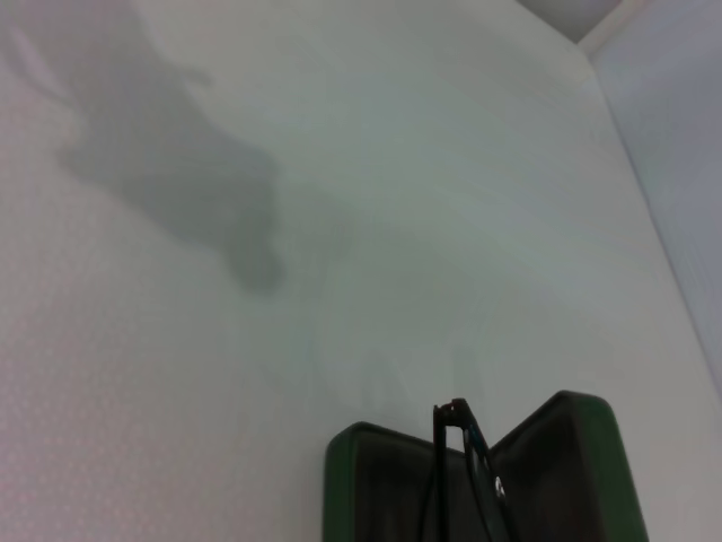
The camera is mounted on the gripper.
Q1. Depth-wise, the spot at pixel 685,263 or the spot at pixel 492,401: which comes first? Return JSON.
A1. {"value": "spot at pixel 492,401"}

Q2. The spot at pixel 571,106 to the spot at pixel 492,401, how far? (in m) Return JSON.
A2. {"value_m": 0.367}

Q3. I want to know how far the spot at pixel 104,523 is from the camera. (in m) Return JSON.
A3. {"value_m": 0.206}

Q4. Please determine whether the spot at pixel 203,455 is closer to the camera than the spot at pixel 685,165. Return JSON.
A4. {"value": true}

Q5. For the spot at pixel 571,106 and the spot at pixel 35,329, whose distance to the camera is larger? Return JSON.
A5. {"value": "spot at pixel 571,106"}

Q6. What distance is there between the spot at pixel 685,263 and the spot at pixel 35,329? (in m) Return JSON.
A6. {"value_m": 0.478}

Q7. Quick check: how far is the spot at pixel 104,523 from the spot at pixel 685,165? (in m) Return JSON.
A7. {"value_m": 0.522}

